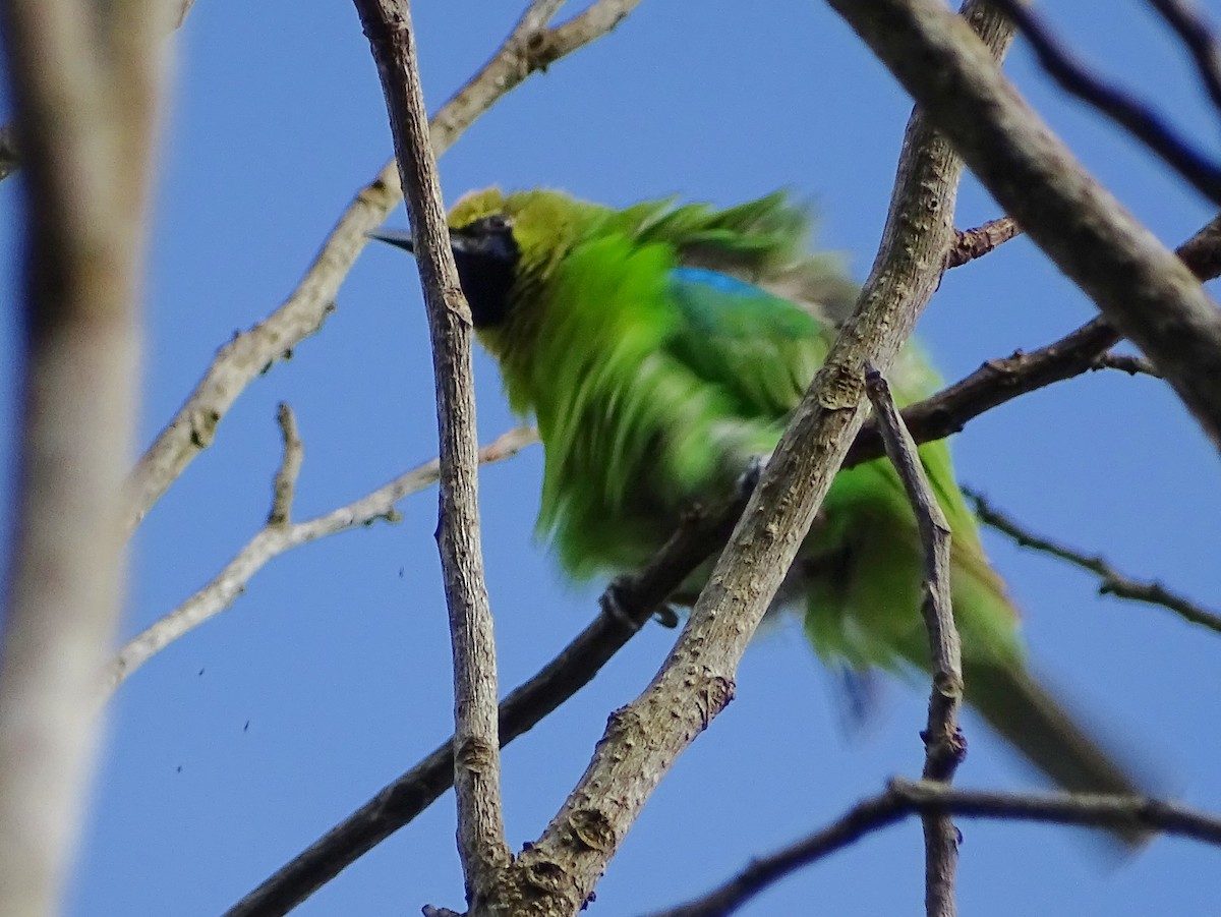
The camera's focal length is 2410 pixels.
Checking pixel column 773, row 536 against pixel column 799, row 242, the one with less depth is pixel column 773, row 536.
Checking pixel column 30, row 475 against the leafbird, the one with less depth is pixel column 30, row 475.
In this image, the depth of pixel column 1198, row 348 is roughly 231 mm.
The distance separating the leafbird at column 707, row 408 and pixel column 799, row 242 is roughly 52 mm.
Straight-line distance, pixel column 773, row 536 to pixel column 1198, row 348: 89 mm.
